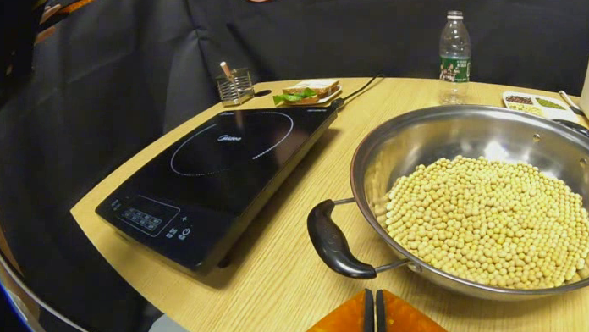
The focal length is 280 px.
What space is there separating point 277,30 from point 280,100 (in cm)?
42.8

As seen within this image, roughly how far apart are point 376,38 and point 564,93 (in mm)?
545

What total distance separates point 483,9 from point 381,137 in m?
0.63

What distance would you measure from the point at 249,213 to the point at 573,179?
0.34 meters

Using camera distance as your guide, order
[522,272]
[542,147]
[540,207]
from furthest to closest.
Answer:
1. [542,147]
2. [540,207]
3. [522,272]

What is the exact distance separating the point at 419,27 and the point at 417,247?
69.8 centimetres

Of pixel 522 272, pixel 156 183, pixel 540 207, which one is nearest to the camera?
pixel 522 272

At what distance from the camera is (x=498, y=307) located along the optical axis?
131 mm

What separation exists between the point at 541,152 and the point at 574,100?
43.3cm

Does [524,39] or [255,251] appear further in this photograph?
[524,39]

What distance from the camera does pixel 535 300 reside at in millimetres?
120

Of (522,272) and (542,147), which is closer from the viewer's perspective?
(522,272)

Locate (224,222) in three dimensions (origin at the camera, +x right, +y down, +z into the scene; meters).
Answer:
(-0.065, 0.055, 0.234)

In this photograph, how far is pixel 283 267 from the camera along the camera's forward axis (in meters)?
0.23

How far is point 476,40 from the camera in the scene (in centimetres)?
54.0

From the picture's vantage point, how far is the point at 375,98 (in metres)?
0.55

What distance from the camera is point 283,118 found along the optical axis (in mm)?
404

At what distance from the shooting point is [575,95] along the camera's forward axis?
0.43 m

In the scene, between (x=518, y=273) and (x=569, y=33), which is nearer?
(x=518, y=273)

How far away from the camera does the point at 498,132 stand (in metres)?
0.25

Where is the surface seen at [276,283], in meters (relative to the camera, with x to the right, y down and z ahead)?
(-0.022, 0.114, 0.217)

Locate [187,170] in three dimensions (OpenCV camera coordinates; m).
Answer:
(-0.141, 0.005, 0.334)

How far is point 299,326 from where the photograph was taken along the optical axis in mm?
175
